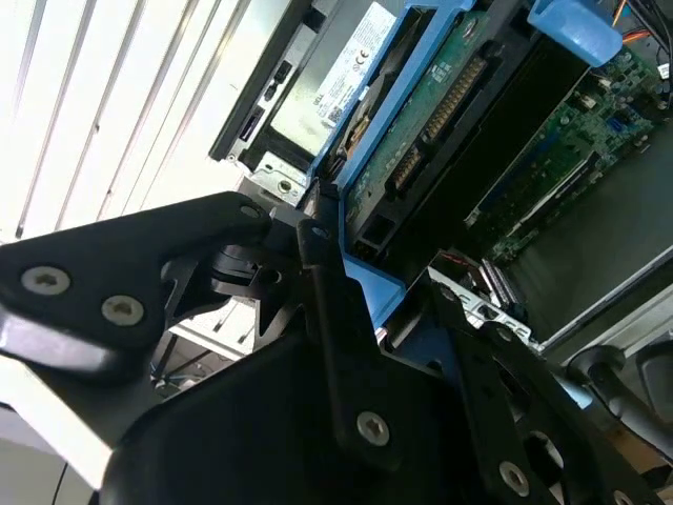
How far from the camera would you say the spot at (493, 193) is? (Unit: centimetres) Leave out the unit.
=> 46.3
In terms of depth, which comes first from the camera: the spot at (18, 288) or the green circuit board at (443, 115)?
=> spot at (18, 288)
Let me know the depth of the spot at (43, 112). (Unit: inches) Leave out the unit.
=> 17.5
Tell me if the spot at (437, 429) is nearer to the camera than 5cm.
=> Nope.
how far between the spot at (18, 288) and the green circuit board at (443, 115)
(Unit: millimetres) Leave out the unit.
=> 103
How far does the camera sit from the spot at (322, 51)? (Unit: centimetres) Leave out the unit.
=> 26.2
